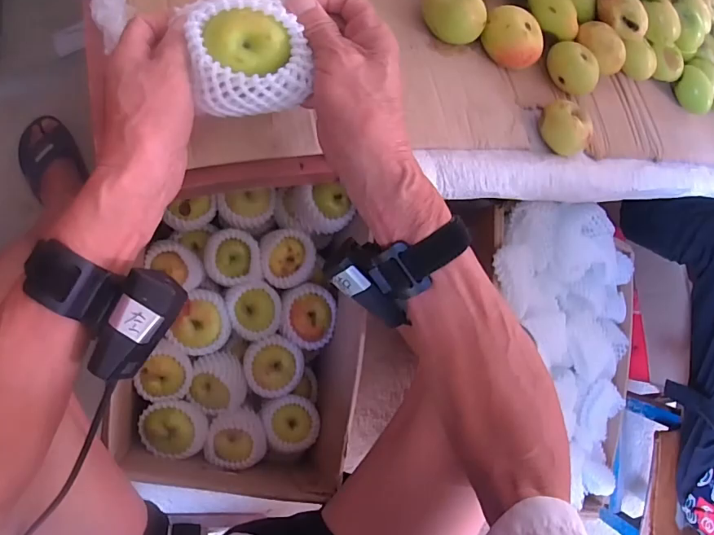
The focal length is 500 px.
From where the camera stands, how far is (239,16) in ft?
0.954

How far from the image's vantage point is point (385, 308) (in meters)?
0.370

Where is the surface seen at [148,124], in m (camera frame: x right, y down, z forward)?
(-0.111, -0.085, 0.257)

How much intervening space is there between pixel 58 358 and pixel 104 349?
3.0 cm

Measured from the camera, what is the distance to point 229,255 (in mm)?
611

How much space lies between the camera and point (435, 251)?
31.4 cm

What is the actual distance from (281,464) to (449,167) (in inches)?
18.02

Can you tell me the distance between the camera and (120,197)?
253mm

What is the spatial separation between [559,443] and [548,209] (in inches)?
14.26

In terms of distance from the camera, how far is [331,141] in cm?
30.9

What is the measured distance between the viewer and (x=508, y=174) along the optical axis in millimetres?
435

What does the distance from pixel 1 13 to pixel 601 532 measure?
1.638m

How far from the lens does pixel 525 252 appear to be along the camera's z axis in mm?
623

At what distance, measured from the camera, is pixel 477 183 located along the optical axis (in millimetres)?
425

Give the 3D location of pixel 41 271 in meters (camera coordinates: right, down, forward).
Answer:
(-0.170, -0.003, 0.236)

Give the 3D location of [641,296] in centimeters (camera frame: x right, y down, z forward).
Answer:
(55.5, 2.2, 84.9)

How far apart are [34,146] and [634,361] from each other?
44.62 inches
